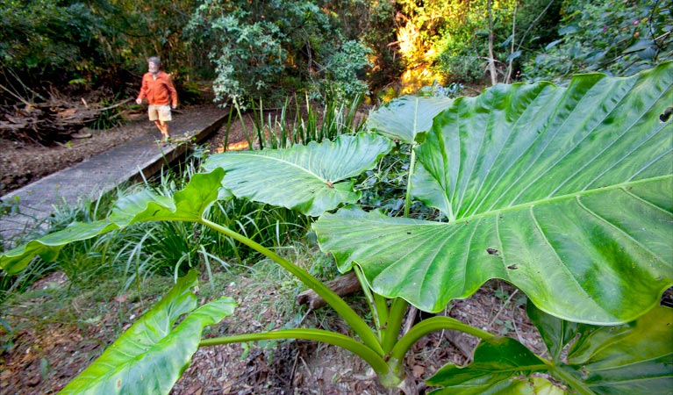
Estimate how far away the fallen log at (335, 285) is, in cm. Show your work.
Endpoints: (297, 303), (357, 278)
Physical size ≈ 26.6 cm
Size in pixels = √((357 - 297)² + (303 - 278)²) = 65 px
Focal length ≈ 300 px
Distance = focal length · physical size / size in pixels = 300 · 26.6 / 65 = 122.8 cm
